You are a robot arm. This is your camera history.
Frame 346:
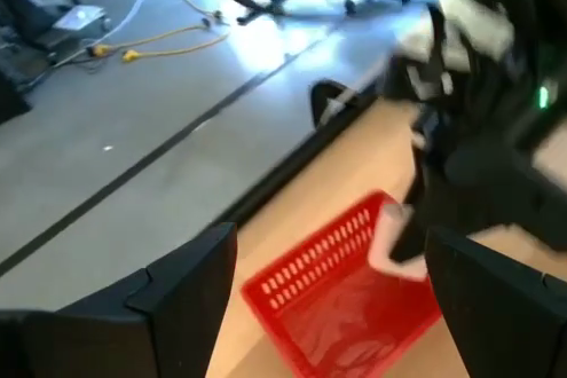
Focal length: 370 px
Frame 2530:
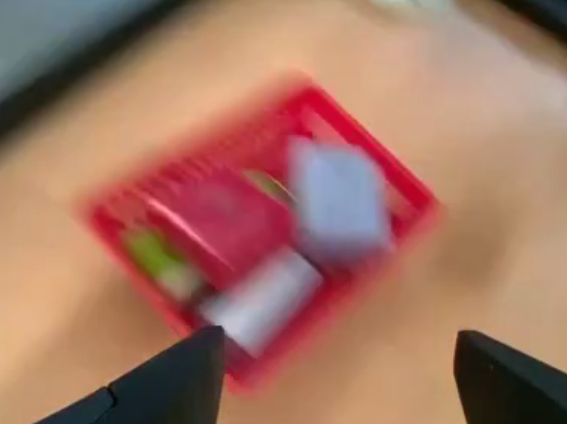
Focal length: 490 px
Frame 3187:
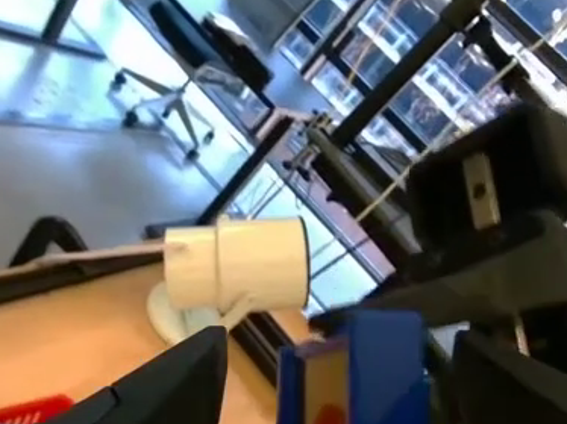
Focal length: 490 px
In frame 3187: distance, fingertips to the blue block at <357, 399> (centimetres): 1.8
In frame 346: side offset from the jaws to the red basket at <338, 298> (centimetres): 2.7 right
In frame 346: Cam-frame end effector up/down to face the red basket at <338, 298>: down
